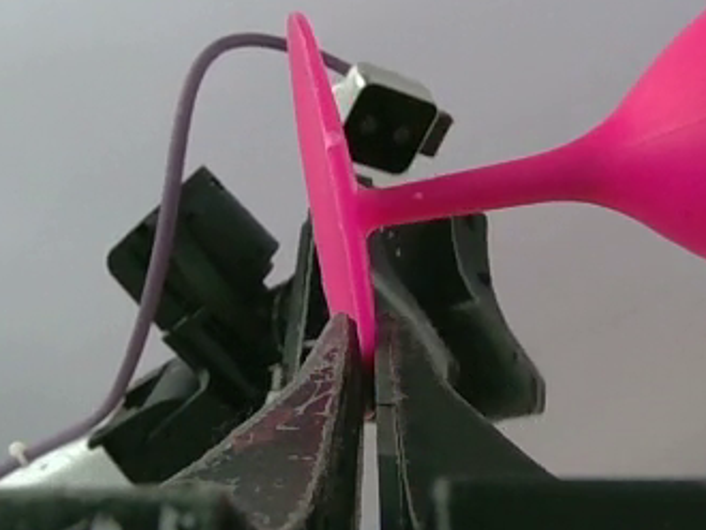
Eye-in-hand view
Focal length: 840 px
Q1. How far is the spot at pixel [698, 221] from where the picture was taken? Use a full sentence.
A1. The range from the camera to the spot at pixel [698, 221] is 0.146 m.

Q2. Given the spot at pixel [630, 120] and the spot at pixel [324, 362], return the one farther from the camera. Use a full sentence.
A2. In this photo, of the spot at pixel [630, 120] and the spot at pixel [324, 362], the more distant one is the spot at pixel [630, 120].

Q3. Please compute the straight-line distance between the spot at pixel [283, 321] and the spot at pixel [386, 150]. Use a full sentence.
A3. The direct distance between the spot at pixel [283, 321] and the spot at pixel [386, 150] works out to 0.095 m.

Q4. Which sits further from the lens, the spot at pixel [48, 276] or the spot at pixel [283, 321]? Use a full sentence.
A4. Of the spot at pixel [283, 321] and the spot at pixel [48, 276], the one sitting further away is the spot at pixel [48, 276].

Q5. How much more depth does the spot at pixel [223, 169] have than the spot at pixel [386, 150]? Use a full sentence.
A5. The front-to-back separation from the spot at pixel [386, 150] back to the spot at pixel [223, 169] is 0.349 m.

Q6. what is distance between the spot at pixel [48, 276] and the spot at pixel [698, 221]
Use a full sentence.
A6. Between the spot at pixel [48, 276] and the spot at pixel [698, 221], the distance is 0.725 m.

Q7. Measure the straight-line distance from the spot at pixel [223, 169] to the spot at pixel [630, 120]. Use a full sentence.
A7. The segment joining the spot at pixel [223, 169] and the spot at pixel [630, 120] has a length of 0.612 m.

